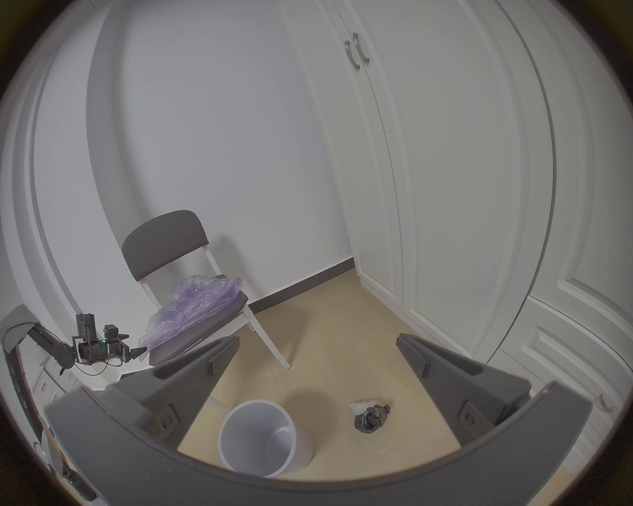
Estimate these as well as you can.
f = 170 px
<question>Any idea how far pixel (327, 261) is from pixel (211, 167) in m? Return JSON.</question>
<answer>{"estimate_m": 0.925}</answer>
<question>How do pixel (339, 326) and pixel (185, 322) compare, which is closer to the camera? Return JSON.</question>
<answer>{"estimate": "pixel (185, 322)"}</answer>
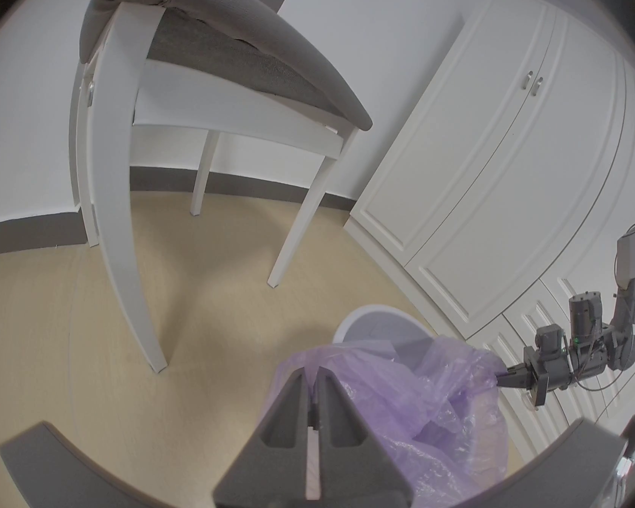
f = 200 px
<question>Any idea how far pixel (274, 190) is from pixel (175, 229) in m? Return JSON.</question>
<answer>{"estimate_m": 0.521}</answer>
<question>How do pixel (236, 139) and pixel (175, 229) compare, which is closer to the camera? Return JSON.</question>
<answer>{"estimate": "pixel (175, 229)"}</answer>
